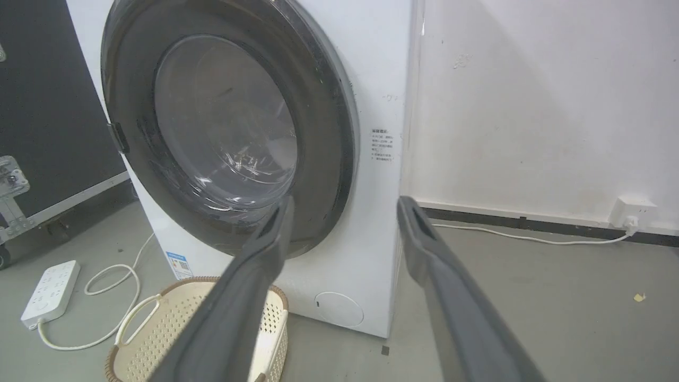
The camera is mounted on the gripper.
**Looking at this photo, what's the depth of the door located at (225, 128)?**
around 49.8 cm

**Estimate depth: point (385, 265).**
around 47.2 cm

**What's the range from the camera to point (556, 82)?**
around 70.2 cm

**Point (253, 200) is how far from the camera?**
around 53.8 cm

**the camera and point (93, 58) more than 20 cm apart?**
yes

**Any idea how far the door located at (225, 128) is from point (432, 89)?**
around 62.5 cm

